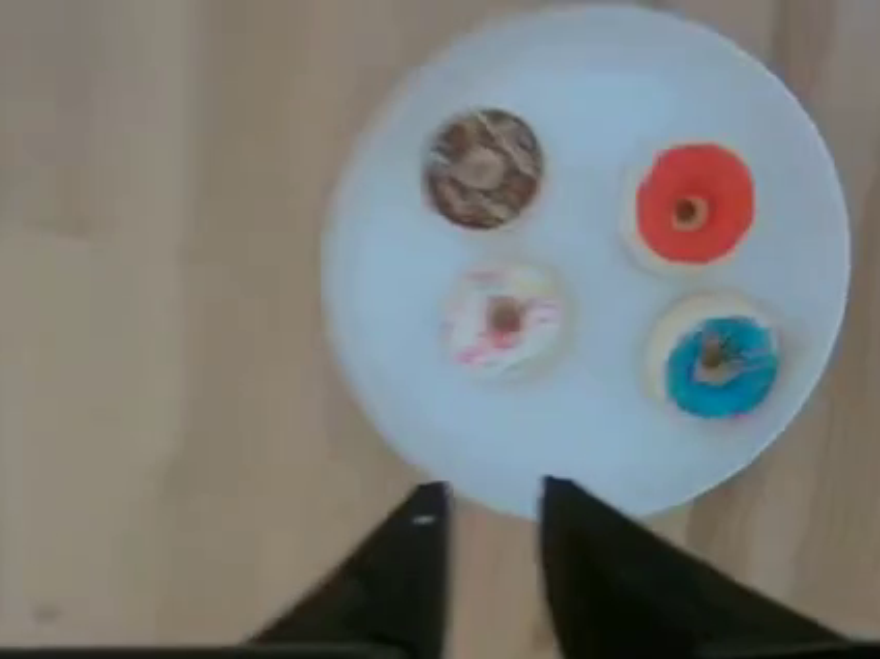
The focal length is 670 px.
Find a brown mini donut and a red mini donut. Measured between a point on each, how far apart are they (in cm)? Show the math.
Brown mini donut: at (481, 168), depth ≈ 25.9 cm
Red mini donut: at (694, 204), depth ≈ 25.0 cm
Difference in the image plane ≈ 8.1 cm
Depth difference = 25.9 - 25.0 = 0.9 cm
Straight-line distance = √(difference in the image plane² + depth difference²) = √(8.1² + 0.9²) = 8.1 cm
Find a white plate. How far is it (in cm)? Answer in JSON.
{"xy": [589, 83], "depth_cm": 24.7}
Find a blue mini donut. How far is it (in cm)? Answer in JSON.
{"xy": [711, 357], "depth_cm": 26.0}
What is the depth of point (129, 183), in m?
0.289
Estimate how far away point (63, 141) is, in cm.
29.0
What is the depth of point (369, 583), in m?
0.070
